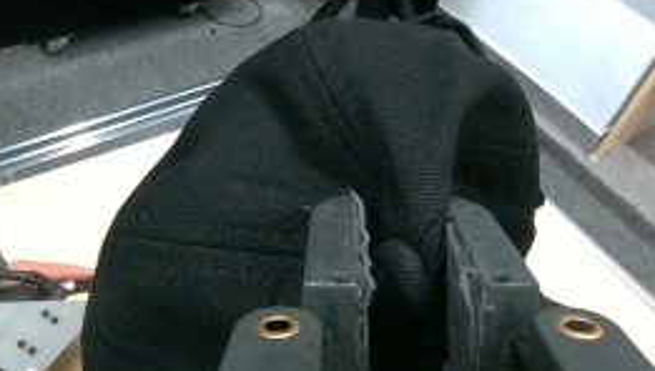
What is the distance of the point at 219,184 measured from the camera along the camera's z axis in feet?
0.407

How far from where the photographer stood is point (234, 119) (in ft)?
0.457

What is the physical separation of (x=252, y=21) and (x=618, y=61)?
1.119 meters

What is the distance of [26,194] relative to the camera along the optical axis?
1.776ft

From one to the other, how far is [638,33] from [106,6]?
142.2 centimetres

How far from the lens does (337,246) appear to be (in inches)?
3.50

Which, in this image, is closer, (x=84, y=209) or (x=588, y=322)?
(x=588, y=322)

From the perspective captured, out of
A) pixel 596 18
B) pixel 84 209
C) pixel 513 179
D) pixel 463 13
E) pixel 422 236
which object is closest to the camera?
pixel 422 236

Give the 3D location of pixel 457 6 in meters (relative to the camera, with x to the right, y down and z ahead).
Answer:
(0.432, -0.591, 1.802)

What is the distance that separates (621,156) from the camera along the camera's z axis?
5.226ft

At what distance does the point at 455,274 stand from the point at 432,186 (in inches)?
0.83

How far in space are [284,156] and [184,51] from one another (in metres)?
1.668

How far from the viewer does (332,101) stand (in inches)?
4.99

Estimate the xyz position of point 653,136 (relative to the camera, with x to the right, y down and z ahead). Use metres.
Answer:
(1.025, -0.154, 1.674)

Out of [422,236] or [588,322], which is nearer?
[588,322]

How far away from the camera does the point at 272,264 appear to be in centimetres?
11.5

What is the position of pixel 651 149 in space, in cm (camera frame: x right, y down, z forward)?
(99.2, -11.2, 163.2)

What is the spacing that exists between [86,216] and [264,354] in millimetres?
518

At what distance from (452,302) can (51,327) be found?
1.037ft

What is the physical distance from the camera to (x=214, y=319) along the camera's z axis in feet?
0.375

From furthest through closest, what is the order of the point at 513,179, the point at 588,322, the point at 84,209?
the point at 84,209 > the point at 513,179 > the point at 588,322

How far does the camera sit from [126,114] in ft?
4.793

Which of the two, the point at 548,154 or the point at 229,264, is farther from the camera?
the point at 548,154
